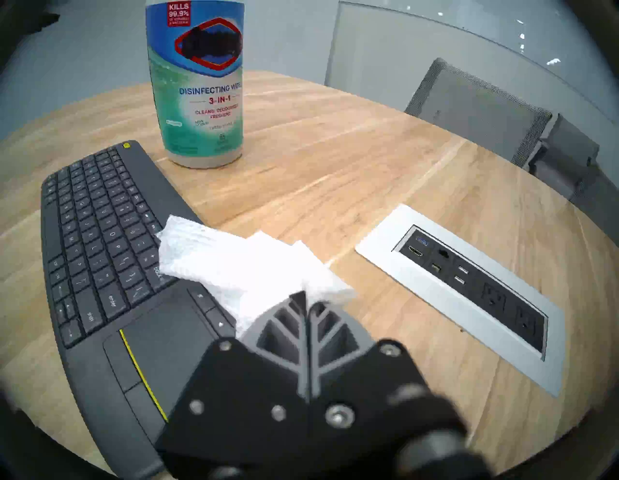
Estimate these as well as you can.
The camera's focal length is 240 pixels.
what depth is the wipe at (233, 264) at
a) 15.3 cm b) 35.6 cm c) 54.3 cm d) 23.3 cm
a
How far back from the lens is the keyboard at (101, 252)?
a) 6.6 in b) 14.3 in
a
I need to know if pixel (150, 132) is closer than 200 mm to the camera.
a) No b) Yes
a
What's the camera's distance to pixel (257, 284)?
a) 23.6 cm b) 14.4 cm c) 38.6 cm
b
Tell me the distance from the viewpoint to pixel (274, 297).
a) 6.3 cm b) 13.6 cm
b
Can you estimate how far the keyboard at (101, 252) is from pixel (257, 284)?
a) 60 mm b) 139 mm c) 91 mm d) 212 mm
b
